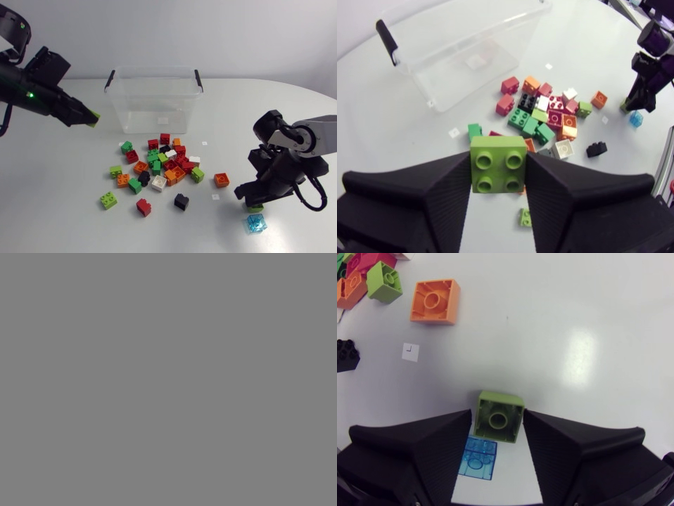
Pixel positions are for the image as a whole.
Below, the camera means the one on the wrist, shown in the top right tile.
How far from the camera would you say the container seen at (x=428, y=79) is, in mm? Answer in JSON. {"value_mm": 220}
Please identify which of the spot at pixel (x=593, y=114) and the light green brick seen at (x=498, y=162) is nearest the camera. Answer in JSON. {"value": "light green brick seen at (x=498, y=162)"}
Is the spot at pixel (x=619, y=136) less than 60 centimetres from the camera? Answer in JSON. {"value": true}
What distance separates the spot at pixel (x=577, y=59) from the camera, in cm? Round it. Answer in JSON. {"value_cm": 46}
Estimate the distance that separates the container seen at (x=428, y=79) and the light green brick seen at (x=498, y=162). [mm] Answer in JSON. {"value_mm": 178}
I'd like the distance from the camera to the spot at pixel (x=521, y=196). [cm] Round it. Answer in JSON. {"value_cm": 30}
